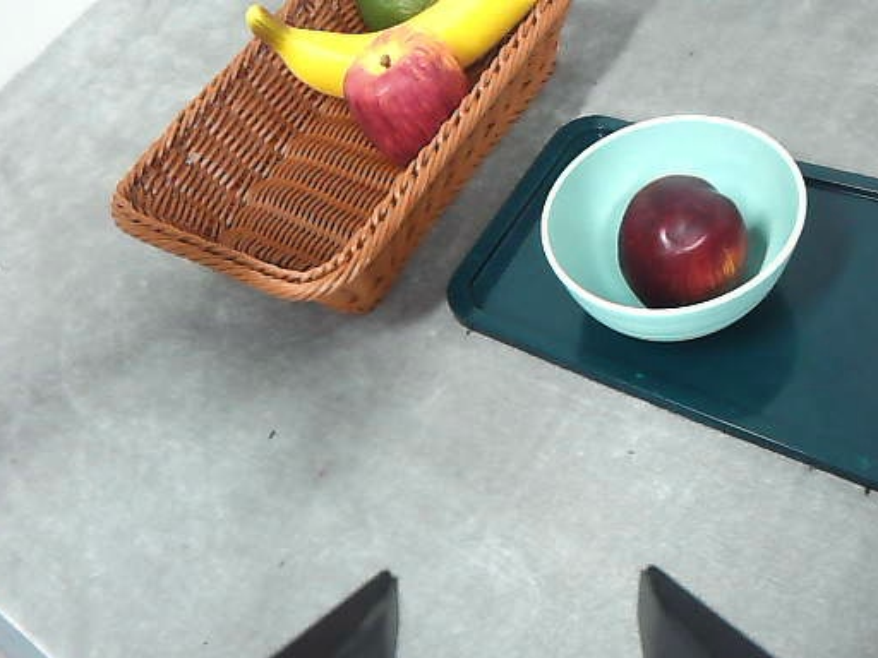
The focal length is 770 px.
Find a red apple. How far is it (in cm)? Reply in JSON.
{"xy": [681, 232], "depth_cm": 35.4}
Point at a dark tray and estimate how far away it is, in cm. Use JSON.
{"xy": [856, 372], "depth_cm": 35.9}
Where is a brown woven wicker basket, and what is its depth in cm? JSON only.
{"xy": [263, 187], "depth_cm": 51.7}
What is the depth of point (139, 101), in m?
0.625
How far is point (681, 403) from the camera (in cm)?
36.9
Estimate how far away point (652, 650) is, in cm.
10.9
